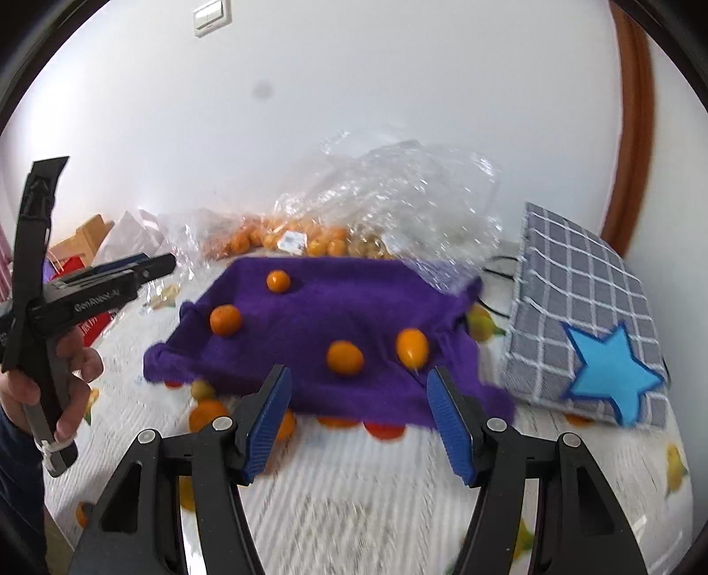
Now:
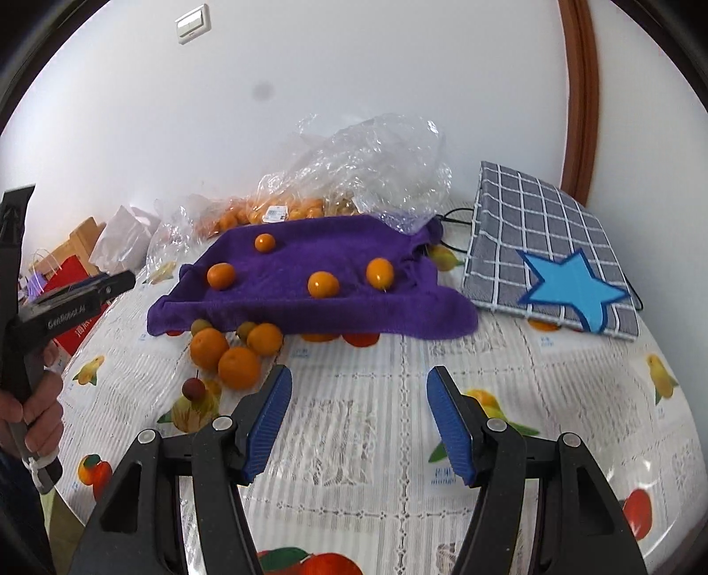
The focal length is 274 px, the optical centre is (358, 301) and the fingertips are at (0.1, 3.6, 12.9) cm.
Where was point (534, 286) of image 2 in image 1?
[577, 374]
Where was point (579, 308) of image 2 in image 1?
[615, 400]
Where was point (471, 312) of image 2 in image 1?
[510, 410]
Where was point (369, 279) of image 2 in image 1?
[399, 355]
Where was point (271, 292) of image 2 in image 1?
[283, 350]
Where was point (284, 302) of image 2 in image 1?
[298, 372]
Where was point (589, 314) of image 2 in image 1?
[624, 406]
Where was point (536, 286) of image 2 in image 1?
[578, 373]
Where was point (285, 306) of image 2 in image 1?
[300, 379]
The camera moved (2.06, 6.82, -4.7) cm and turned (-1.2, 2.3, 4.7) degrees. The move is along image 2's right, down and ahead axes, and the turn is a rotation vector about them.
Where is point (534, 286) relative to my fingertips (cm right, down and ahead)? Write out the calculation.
Same point in image 1: (577, 374)
Lens distortion: too large to triangulate
Depth ≈ 26.4 cm
Right of the camera ≈ 20.0 cm
Down from the camera ≈ -1.6 cm
From the fingertips = (right, down, depth) - fingertips = (20.0, -1.6, 26.4) - (0.1, 3.6, 12.9) = (19.9, -5.2, 13.5) cm
Is that point where the fingertips would close? no
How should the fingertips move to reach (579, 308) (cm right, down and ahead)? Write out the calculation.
Same point in image 1: (615, 400)
Lens distortion: too large to triangulate
Depth ≈ 22.7 cm
Right of the camera ≈ 24.1 cm
Down from the camera ≈ 0.8 cm
From the fingertips = (right, down, depth) - fingertips = (24.1, 0.8, 22.7) - (0.1, 3.6, 12.9) = (24.0, -2.8, 9.8) cm
Is that point where the fingertips would close? no
